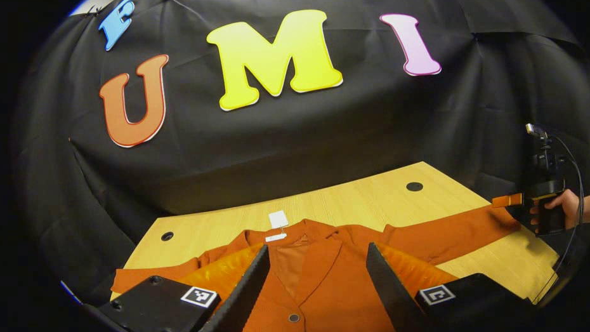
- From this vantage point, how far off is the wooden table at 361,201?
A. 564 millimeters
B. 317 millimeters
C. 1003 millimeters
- A. 564 millimeters
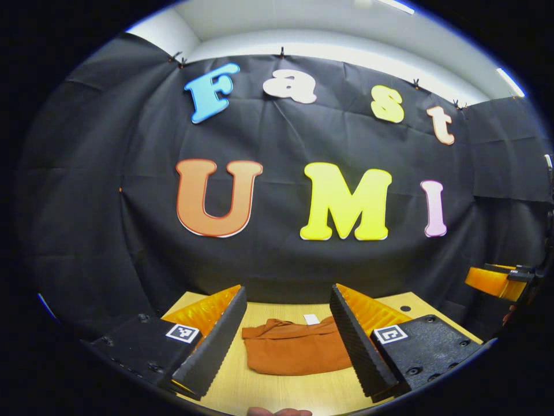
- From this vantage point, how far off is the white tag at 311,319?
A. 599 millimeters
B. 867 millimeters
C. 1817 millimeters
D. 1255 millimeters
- A. 599 millimeters
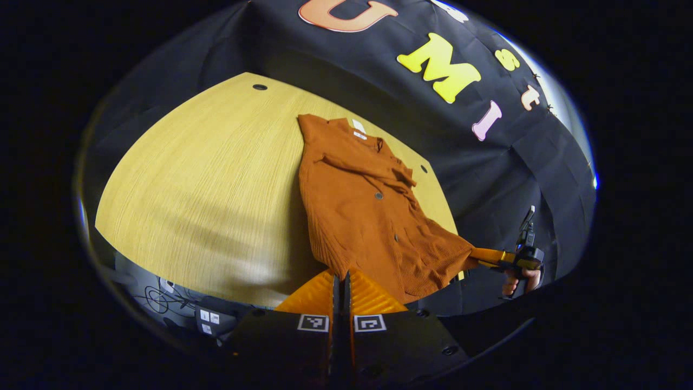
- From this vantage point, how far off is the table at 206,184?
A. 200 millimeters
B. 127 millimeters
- A. 200 millimeters
